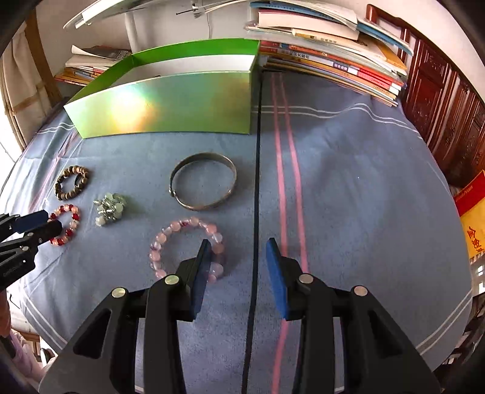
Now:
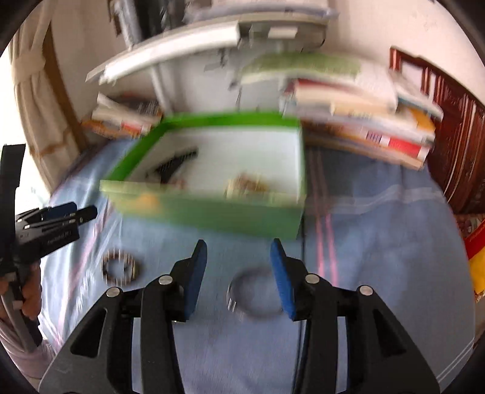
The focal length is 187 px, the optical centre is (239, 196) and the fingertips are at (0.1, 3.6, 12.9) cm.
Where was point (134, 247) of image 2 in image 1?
[87, 161]
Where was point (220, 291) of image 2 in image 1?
[163, 181]
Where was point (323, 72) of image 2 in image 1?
[285, 1]
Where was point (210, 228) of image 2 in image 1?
[163, 130]
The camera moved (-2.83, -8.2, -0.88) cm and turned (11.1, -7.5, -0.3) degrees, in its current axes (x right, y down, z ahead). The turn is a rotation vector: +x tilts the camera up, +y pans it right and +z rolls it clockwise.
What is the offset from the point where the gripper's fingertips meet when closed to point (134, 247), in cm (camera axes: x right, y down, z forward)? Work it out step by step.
In image 1: (87, 161)
Lens distortion: too large to triangulate
Estimated depth ≈ 22.5 cm
Right of the camera ≈ -14.8 cm
Down from the camera ≈ 7.1 cm
From the fingertips = (right, down, depth) − fingertips = (-14.8, 7.1, 22.5) − (0.1, 3.6, 12.9) = (-14.9, 3.5, 9.6) cm
Would the fingertips close on that exact spot? no
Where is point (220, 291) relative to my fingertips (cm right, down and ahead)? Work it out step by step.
In image 1: (163, 181)
Lens distortion: too large to triangulate
Estimated depth ≈ 17.8 cm
Right of the camera ≈ -2.0 cm
Down from the camera ≈ 10.0 cm
From the fingertips = (right, down, depth) − fingertips = (-2.0, 10.0, 17.8) − (0.1, 3.6, 12.9) = (-2.1, 6.4, 4.9) cm
Would the fingertips close on that exact spot? no
